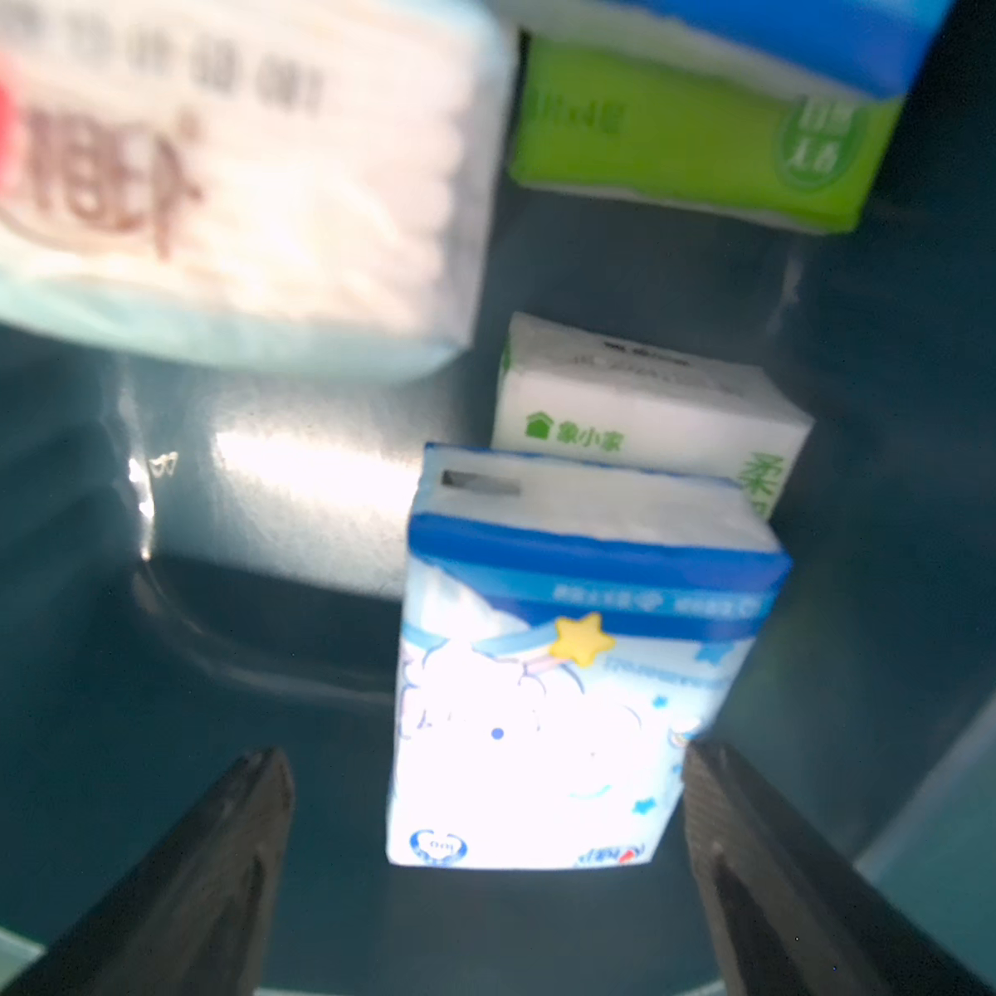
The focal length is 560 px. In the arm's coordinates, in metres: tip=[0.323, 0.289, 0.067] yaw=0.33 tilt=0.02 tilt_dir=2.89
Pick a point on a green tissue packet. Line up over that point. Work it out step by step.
Green tissue packet: pixel (632, 129)
Going straight down, the gripper lands at: (477, 790)
Offset right in the picture ≈ 0.019 m
Offset up in the picture ≈ 0.093 m
Picture right, in the arm's axes = (cos(yaw), sin(yaw)) = (cos(0.33), sin(0.33)) = (0.946, 0.324)
Picture up, in the arm's axes = (-sin(yaw), cos(yaw)) = (-0.324, 0.946)
Move = offset right · picture right + offset up · picture up = 0.019 · (0.946, 0.324) + 0.093 · (-0.324, 0.946) = (-0.012, 0.094) m
Goal = tip + move = (0.323, 0.289) + (-0.012, 0.094) = (0.311, 0.383) m
Length of the move = √((-0.012)² + 0.094²) = 0.095 m
Lined up before moving (within 0.02 m)? 0.095 ≥ 0.02, so no
